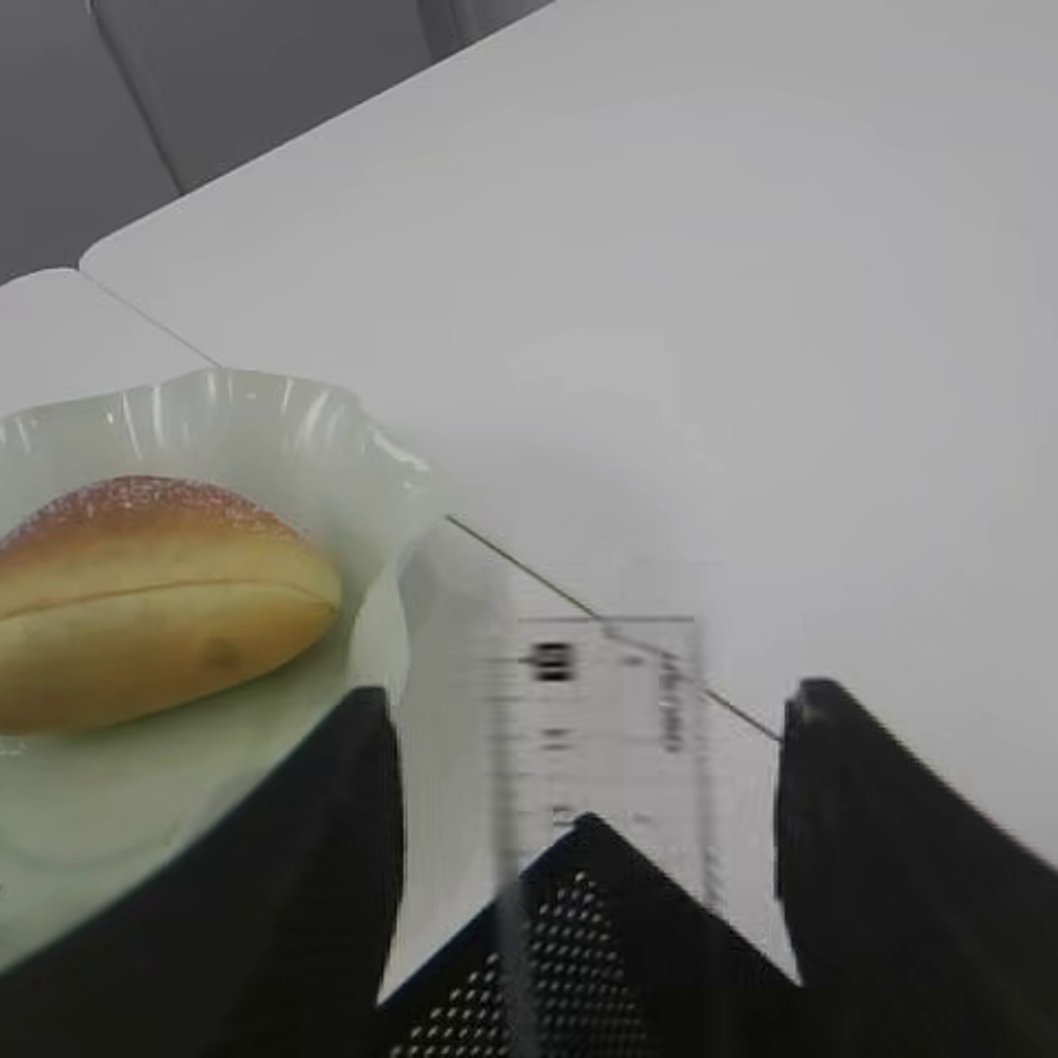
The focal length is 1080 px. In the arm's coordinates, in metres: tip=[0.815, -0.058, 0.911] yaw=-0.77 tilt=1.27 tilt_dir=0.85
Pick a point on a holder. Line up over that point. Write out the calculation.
Holder: at (611, 970)
Spot straight below the gripper: (629, 890)
Offset right in the image ~ -0.006 m
Offset up in the image ~ 0.000 m
Image right, in the arm's axes = (cos(yaw), sin(yaw)) = (cos(-0.77), sin(-0.77)) = (0.718, -0.696)
Image up, in the arm's axes = (-sin(yaw), cos(yaw)) = (0.696, 0.718)
Move = offset right * image right + offset up * image up = -0.006 * (0.718, -0.696) + 0.000 * (0.696, 0.718) = (-0.004, 0.004) m
New position = tip + move = (0.815, -0.058) + (-0.004, 0.004) = (0.811, -0.054) m
Distance to move = sqrt((-0.004)**2 + 0.004**2) = 0.006 m
Already lined up (within 0.02 m)? 0.006 < 0.02, so yes
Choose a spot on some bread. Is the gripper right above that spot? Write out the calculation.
Bread: at (128, 598)
Spot straight below the gripper: (629, 890)
Offset right in the image ~ -0.140 m
Offset up in the image ~ 0.132 m
Image right, in the arm's axes = (cos(yaw), sin(yaw)) = (cos(-0.77), sin(-0.77)) = (0.718, -0.696)
Image up, in the arm's axes = (-sin(yaw), cos(yaw)) = (0.696, 0.718)
Move = offset right * image right + offset up * image up = -0.140 * (0.718, -0.696) + 0.132 * (0.696, 0.718) = (-0.009, 0.192) m
New position = tip + move = (0.815, -0.058) + (-0.009, 0.192) = (0.806, 0.134) m
Distance to move = sqrt((-0.009)**2 + 0.192**2) = 0.192 m
Lined up (within 0.02 m)? 0.192 >= 0.02, so no
